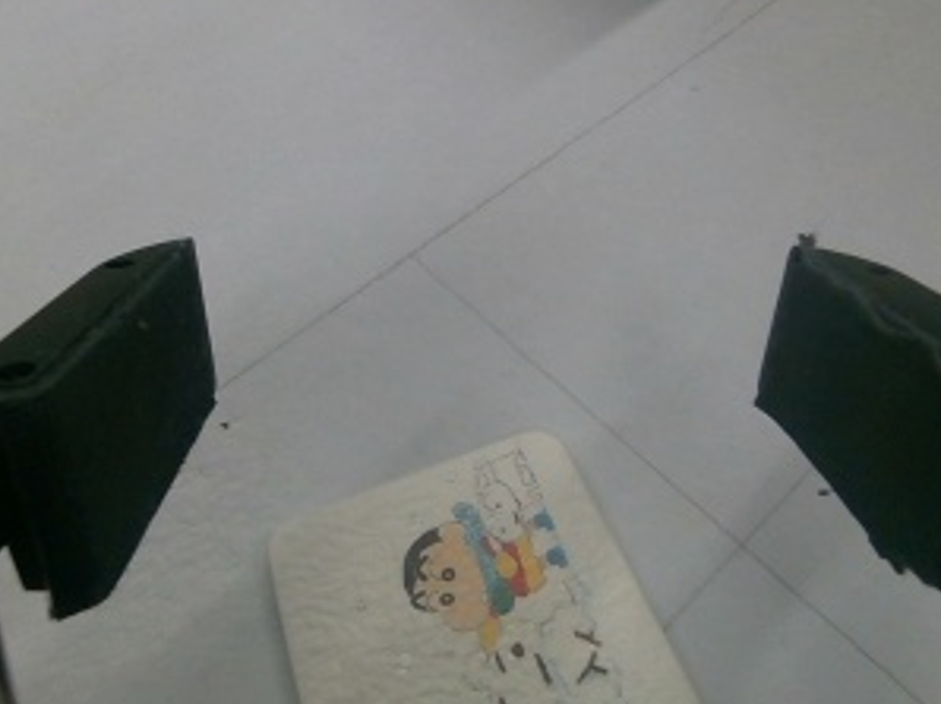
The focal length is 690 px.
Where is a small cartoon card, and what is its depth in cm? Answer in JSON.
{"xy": [468, 617], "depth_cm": 11.5}
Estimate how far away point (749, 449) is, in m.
0.133
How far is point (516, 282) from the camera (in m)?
0.158
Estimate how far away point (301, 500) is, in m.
0.134
